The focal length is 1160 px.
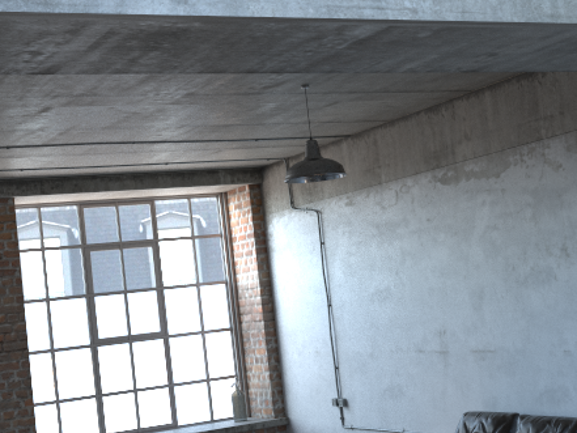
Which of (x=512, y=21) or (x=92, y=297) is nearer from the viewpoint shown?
(x=512, y=21)

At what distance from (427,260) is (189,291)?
168 inches

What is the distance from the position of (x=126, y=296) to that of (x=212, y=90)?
5.63m

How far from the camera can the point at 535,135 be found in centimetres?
970

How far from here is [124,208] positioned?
14320 mm

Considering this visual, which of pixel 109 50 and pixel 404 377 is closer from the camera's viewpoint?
pixel 109 50

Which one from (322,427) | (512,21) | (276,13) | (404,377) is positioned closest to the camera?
(276,13)

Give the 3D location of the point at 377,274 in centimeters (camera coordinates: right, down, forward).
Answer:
(93, 60, 1205)

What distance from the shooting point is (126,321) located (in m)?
14.2

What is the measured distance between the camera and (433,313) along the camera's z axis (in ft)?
36.7

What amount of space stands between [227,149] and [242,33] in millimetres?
7125

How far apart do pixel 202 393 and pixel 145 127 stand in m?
5.07

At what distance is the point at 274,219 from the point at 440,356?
3.59 m

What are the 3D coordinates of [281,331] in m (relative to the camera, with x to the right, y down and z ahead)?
(-0.08, 1.40, 14.06)

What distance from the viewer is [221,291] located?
14.8m

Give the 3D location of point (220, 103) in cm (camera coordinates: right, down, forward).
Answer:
(-57, -94, 967)

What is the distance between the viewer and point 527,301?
32.6 ft

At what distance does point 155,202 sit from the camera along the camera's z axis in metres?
14.5

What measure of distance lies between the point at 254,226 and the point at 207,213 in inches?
34.2

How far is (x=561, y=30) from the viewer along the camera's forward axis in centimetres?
603

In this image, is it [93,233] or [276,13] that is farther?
[93,233]

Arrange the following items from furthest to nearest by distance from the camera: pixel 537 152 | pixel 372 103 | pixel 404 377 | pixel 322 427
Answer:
pixel 322 427 > pixel 404 377 > pixel 372 103 > pixel 537 152

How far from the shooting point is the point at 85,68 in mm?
5678
